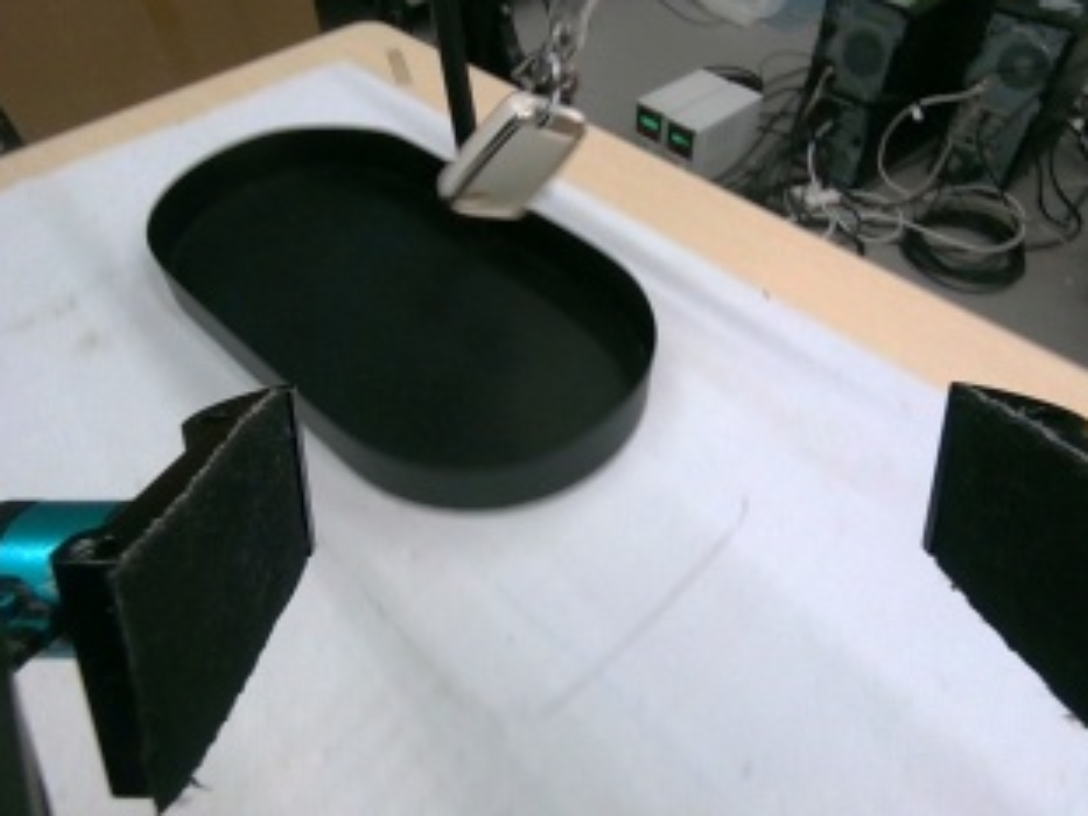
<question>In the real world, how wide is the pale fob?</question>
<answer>0.031 metres</answer>
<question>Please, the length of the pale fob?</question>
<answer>0.051 metres</answer>
